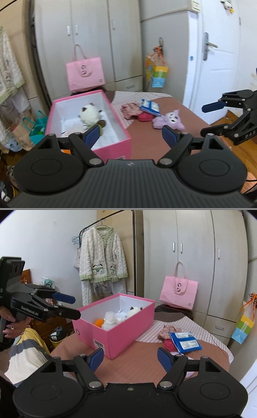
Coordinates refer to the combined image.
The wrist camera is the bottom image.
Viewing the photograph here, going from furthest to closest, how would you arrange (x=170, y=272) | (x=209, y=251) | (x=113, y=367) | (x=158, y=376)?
(x=170, y=272)
(x=209, y=251)
(x=113, y=367)
(x=158, y=376)

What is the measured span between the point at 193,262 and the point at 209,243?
261 mm

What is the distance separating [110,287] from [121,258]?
47.4 centimetres

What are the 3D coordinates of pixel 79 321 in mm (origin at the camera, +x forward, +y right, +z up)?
(372, -165, 4)

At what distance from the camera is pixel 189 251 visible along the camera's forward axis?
2.716ft

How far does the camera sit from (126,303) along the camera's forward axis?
595 mm

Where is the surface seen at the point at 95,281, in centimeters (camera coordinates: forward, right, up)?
(115.4, -35.8, 42.8)

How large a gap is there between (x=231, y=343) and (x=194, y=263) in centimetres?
89.4

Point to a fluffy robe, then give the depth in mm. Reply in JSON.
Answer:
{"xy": [103, 262], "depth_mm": 1110}

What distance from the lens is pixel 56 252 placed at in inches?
46.17

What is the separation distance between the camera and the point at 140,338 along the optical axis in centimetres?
45.6

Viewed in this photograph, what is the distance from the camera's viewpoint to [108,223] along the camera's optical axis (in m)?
1.192

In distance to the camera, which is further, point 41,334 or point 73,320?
point 41,334

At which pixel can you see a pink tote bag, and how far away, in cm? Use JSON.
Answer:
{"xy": [178, 293], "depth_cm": 95.8}

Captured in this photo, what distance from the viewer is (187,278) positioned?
962 millimetres

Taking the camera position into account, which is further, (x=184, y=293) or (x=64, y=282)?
(x=64, y=282)

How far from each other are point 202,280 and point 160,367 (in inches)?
37.29

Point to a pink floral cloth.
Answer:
(168, 330)

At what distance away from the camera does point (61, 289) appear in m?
1.446

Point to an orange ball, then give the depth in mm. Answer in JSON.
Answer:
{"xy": [99, 322], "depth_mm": 494}

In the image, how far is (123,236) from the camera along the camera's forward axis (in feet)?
3.899

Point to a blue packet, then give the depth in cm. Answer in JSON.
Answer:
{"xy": [184, 343], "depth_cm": 36.4}

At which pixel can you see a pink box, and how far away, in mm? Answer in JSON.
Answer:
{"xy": [122, 326], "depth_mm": 347}
